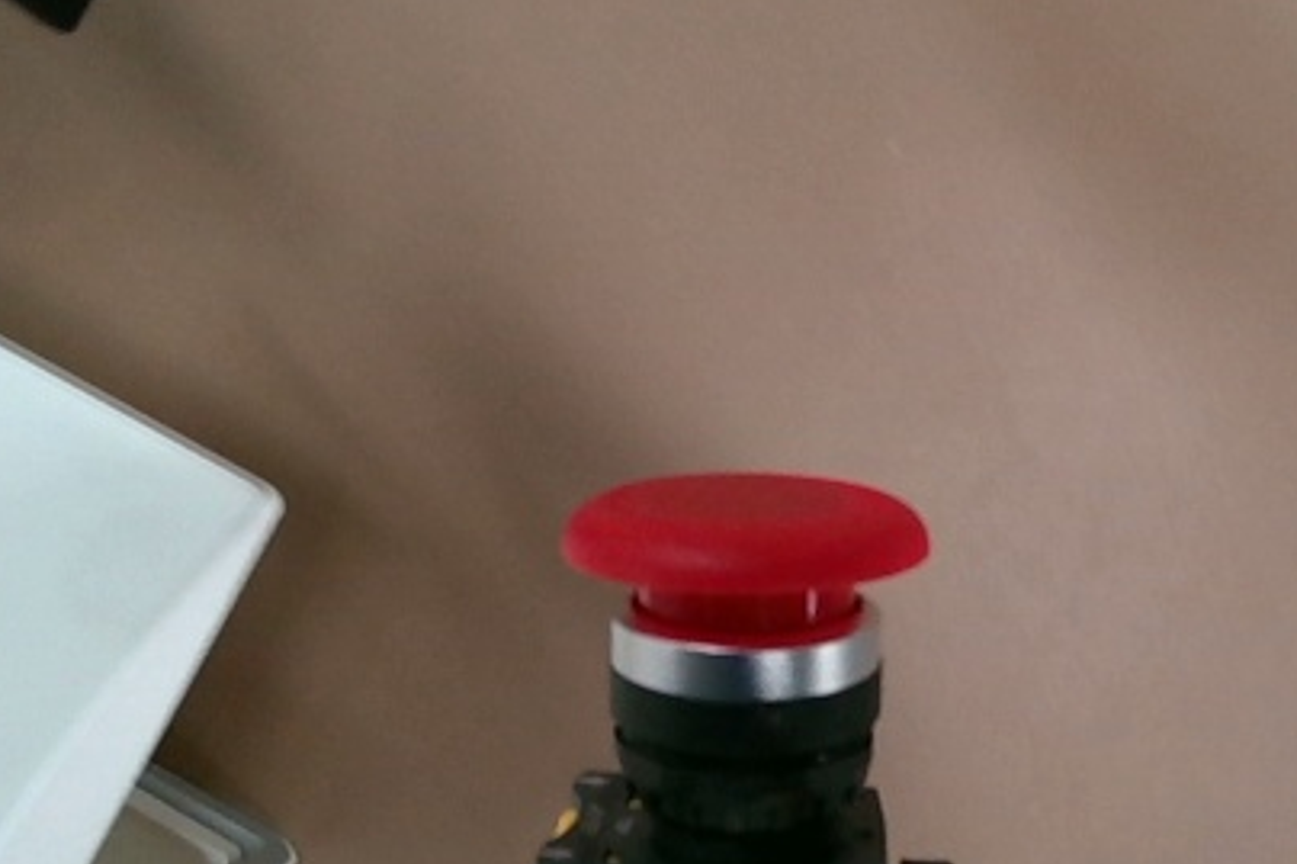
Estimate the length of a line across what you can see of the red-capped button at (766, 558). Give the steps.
True span: about 3.8 cm
Endpoints: (566, 558), (922, 558)
Span in pixels = 922 - 566 = 356 px
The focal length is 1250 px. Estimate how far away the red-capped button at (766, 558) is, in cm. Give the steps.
Distance = focal length * true span / span in pixels = 1250 * 3.8 / 356 = 13.3 cm
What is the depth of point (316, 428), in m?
0.45
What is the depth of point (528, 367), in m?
0.45
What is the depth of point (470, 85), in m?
0.45
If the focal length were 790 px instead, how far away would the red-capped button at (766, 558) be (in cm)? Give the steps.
Distance = focal length * true span / span in pixels = 790 * 3.8 / 356 = 8.4 cm
